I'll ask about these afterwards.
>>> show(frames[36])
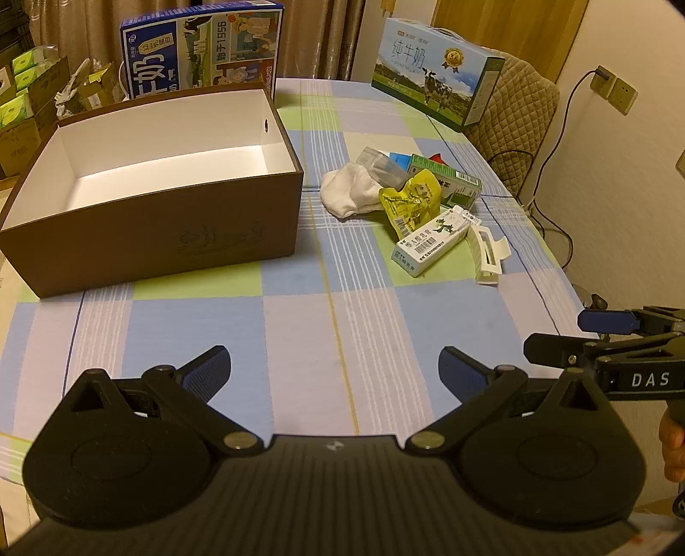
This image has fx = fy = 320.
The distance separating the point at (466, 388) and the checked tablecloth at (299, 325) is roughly 0.229 metres.
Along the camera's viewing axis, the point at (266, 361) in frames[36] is 0.289 metres out.
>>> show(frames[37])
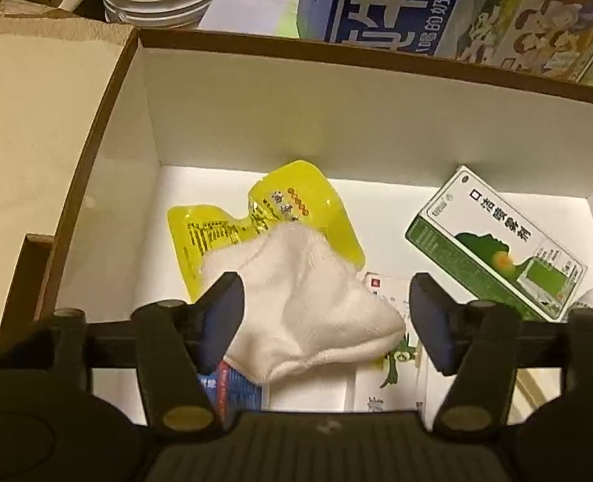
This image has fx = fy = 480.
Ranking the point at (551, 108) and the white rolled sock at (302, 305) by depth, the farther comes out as the point at (551, 108).
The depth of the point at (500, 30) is 0.330 metres.
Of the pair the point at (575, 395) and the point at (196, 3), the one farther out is the point at (196, 3).
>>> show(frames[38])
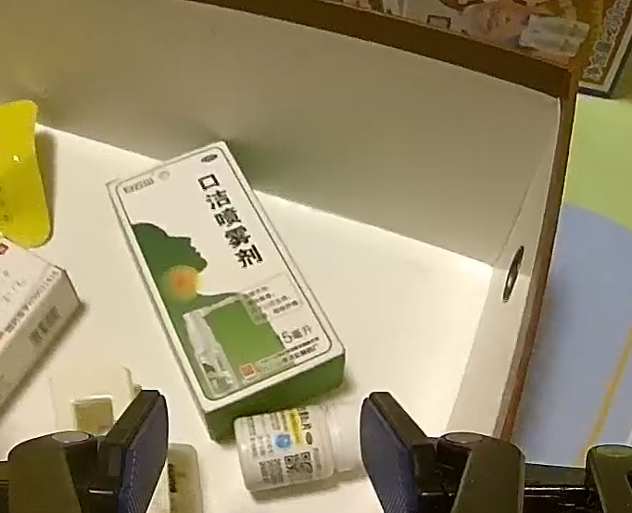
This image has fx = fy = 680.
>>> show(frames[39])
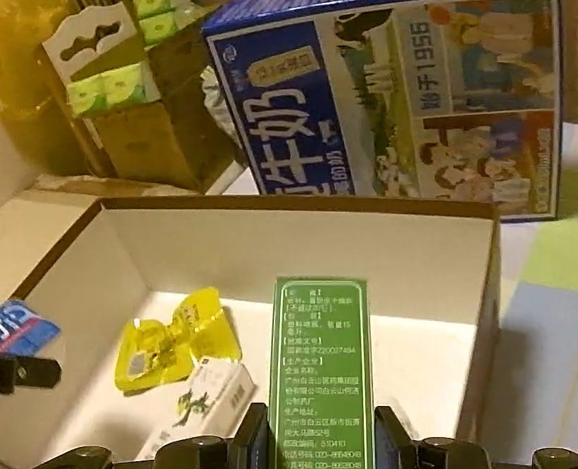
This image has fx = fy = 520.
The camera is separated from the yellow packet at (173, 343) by 0.440 metres.
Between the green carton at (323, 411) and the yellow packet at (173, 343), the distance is 0.332 metres.
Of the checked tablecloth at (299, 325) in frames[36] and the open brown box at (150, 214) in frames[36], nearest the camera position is the open brown box.
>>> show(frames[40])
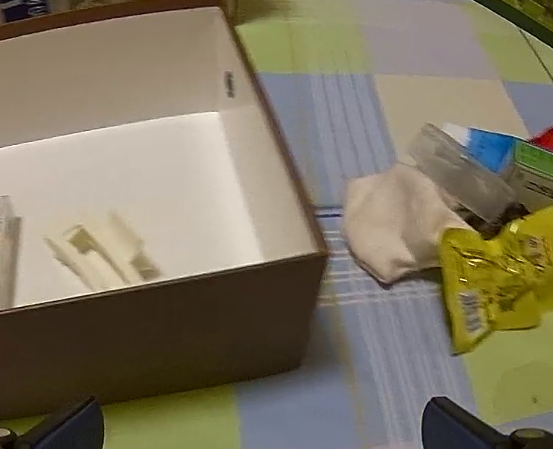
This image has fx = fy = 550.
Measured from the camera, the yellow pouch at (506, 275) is 0.337 metres away.
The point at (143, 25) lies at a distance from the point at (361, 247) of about 0.228 metres.
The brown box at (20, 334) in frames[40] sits 0.219 metres from the camera.
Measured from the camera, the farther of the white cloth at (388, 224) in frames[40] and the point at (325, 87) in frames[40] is the point at (325, 87) in frames[40].
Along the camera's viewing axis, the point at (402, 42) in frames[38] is 0.227 metres out.
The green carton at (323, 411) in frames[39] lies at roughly 0.129 metres from the camera.
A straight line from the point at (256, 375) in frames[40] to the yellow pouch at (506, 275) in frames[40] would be 0.173 metres long.
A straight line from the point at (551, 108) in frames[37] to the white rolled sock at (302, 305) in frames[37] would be 0.190 metres long.
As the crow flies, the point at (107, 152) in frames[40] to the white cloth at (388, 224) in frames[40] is 0.229 metres.
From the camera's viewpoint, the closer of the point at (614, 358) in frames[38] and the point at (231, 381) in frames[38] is the point at (231, 381) in frames[38].
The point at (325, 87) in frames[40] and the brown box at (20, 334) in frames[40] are 0.372 metres apart.
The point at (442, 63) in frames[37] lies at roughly 0.230 metres from the camera.
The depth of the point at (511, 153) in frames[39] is 0.424 metres.
